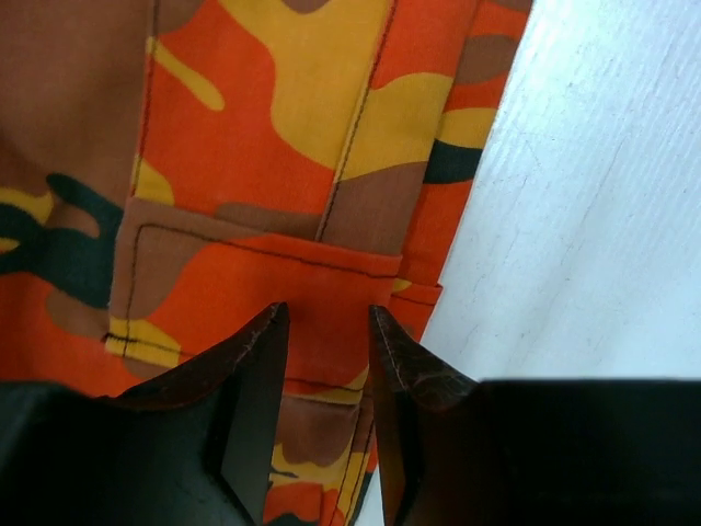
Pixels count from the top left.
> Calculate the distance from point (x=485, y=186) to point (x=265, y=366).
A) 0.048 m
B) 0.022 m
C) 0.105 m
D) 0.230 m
C
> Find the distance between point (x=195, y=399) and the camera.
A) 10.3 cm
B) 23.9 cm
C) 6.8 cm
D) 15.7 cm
C
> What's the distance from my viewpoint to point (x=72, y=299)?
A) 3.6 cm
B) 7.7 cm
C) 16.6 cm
C
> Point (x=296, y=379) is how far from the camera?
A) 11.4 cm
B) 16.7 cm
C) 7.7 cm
B
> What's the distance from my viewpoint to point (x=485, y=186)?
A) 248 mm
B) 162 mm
B
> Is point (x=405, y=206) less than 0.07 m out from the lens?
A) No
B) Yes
A
